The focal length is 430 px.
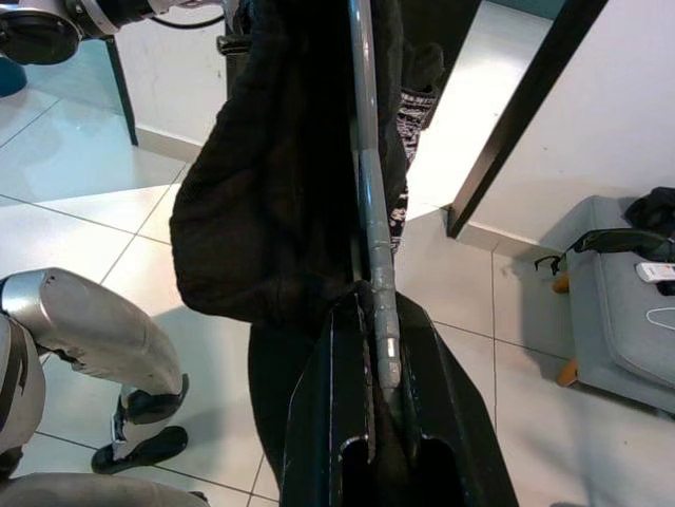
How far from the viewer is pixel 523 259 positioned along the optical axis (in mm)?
1274

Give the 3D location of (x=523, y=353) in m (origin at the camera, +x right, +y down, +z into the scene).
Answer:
(0.490, 0.284, 1.115)

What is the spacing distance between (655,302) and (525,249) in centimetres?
38.3

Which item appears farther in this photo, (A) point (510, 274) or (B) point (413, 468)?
(A) point (510, 274)

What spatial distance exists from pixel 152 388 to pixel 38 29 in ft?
1.57

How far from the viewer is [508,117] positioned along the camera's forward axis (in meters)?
1.07

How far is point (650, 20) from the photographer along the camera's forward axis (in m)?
0.85

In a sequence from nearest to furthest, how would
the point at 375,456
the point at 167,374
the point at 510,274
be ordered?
the point at 375,456
the point at 167,374
the point at 510,274

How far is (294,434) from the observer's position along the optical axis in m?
0.07

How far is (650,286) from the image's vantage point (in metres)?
0.92

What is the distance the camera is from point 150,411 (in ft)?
2.15

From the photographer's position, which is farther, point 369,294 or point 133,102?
point 133,102

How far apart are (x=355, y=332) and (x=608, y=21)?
3.512 feet

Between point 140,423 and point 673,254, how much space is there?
1.12 m

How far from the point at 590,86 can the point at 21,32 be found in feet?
3.36

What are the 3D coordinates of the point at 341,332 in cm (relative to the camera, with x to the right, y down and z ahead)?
(0.1, 1.6, 7.9)

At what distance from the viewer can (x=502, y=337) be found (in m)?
1.13

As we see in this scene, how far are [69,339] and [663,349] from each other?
1037mm

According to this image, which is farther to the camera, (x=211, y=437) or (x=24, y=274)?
(x=211, y=437)

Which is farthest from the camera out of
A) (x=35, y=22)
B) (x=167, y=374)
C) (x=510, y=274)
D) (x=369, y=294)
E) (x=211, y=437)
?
(x=510, y=274)

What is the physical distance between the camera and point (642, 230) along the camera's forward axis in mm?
959

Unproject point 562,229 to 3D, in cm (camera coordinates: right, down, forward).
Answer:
(62.6, -4.2, 118.0)

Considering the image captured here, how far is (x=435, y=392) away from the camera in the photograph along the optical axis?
0.07m
